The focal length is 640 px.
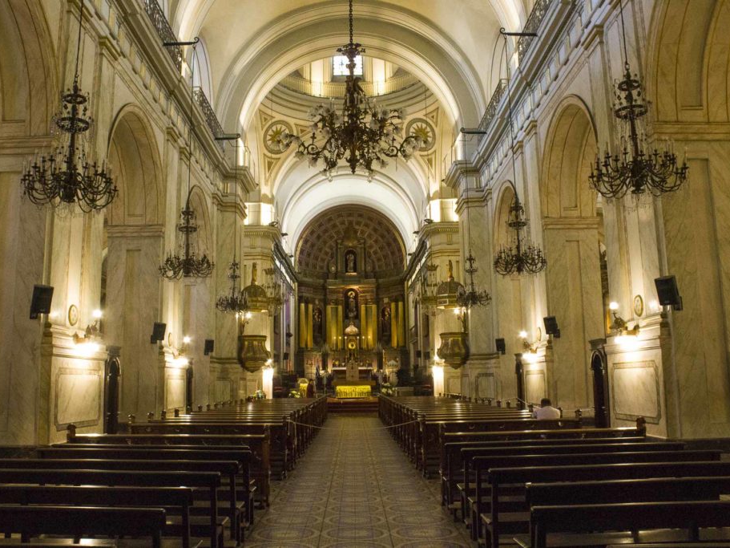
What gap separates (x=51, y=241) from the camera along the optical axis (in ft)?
27.3

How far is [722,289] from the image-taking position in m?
8.23

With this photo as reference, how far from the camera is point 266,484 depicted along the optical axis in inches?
266

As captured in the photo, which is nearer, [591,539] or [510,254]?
[591,539]

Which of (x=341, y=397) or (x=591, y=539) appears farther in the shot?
(x=341, y=397)

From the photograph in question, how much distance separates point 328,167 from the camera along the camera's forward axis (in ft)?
33.5

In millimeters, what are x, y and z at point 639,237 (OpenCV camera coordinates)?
(3793, -498, 8976)

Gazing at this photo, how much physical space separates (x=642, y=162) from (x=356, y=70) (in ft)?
74.0

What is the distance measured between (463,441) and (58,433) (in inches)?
208

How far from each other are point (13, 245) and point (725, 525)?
8.16 metres

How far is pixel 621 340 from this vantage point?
30.9 ft

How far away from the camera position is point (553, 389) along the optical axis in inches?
499

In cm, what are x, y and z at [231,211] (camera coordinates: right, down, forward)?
(-418, -196, 2012)

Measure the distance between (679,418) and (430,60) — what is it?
14.8 m

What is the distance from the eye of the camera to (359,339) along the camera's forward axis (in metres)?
41.3

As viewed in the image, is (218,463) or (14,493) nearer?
(14,493)

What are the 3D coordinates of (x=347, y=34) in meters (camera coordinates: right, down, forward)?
(-0.55, -7.38, 19.88)

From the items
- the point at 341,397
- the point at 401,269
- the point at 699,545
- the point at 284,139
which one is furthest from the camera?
the point at 401,269

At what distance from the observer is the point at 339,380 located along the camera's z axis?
32.2 meters

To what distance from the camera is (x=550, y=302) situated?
1298cm

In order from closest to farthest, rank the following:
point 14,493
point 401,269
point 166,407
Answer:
point 14,493 → point 166,407 → point 401,269

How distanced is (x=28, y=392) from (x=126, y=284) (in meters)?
5.18

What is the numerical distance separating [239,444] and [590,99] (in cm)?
789
